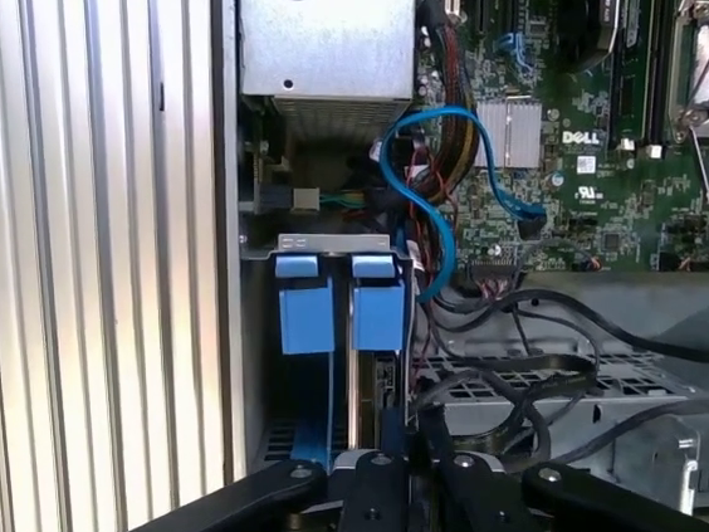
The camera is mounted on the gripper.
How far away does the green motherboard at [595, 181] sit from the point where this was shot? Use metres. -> 0.337 m
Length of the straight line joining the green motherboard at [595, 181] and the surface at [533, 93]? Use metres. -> 0.074 m
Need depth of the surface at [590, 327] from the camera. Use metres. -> 0.357 m
